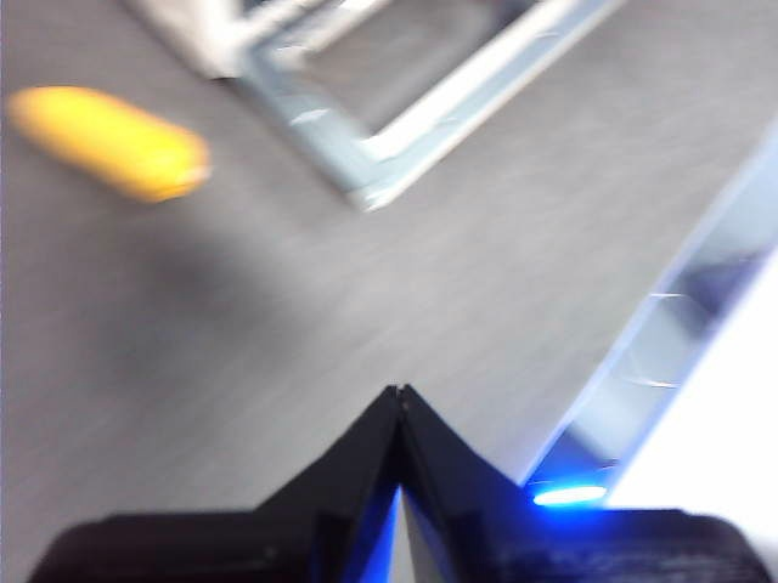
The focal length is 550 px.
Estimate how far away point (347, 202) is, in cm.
42.5
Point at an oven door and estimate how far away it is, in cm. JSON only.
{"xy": [366, 182], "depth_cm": 38.1}
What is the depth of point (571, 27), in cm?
45.1
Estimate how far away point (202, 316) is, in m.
0.382
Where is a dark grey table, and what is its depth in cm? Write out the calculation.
Pixel: (244, 329)
Endpoints: (9, 291), (649, 291)
Span in pixels = 649 - 9 = 640 px
True span ≈ 46.3 cm
Distance = focal length * true span / span in pixels = 550 * 46.3 / 640 = 39.8 cm
